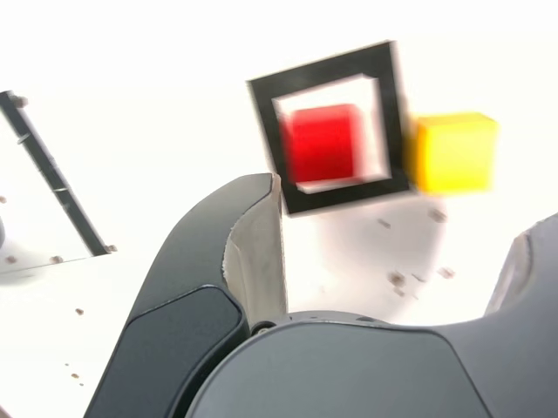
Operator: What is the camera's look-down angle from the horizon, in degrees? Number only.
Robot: 61
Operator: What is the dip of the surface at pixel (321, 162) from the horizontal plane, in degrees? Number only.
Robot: 1
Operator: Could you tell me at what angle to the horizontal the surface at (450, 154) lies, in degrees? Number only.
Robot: 2
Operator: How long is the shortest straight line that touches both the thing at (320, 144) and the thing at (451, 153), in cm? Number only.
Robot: 4
